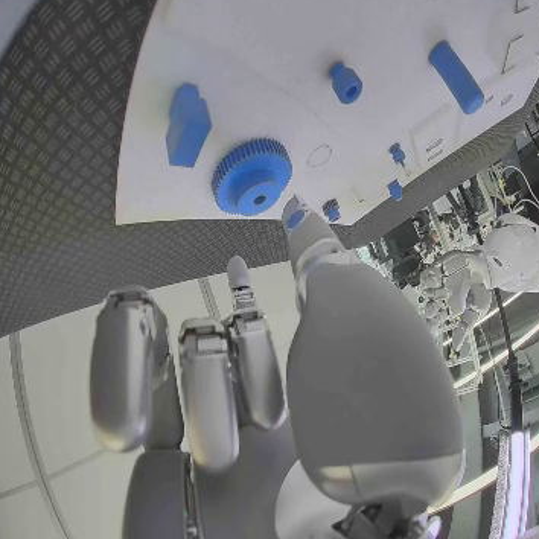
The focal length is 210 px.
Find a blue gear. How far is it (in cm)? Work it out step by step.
Pixel: (255, 174)
Endpoints: (220, 208), (282, 147)
Size in the image = sqrt((282 - 220)^2 + (208 - 147)^2) = 87 px
Actual size ≈ 5.7 cm
Distance = focal length * actual size / size in the image = 210 * 5.7 / 87 = 13.8 cm
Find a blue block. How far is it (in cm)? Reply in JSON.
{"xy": [189, 128], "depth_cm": 6.4}
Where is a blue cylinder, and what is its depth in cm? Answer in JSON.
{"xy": [346, 82], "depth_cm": 7.4}
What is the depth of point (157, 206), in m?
0.12
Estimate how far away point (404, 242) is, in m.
1.81
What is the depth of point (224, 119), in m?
0.09
